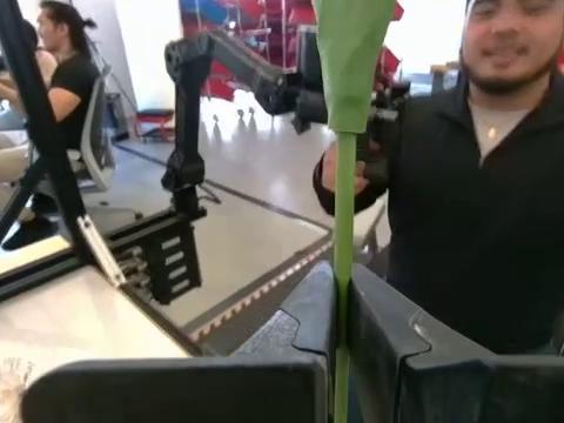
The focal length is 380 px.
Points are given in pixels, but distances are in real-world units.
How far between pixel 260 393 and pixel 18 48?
0.73 metres

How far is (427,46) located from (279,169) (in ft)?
6.17

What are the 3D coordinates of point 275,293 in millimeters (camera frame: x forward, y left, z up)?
(2122, 33, -455)

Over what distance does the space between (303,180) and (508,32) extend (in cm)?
312.8

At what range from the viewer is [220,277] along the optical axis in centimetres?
229.0

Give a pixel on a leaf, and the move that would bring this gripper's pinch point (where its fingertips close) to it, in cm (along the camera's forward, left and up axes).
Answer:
(353, 59), offset (-2.2, 0.0, 5.5)

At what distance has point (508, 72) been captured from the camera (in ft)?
1.87

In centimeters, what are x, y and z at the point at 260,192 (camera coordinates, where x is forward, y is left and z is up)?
(341.0, 18.7, 17.1)

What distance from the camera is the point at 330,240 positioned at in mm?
2670

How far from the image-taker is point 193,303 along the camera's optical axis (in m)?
2.08

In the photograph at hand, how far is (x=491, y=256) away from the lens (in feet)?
2.27

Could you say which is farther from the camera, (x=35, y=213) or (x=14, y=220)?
(x=35, y=213)

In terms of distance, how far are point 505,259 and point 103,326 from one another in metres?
0.72

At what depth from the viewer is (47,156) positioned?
0.68 metres

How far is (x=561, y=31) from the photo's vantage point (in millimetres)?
537

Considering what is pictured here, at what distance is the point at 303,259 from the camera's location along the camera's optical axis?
244.4 cm

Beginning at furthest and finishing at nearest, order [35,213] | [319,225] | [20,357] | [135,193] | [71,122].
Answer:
[135,193] → [319,225] → [35,213] → [71,122] → [20,357]
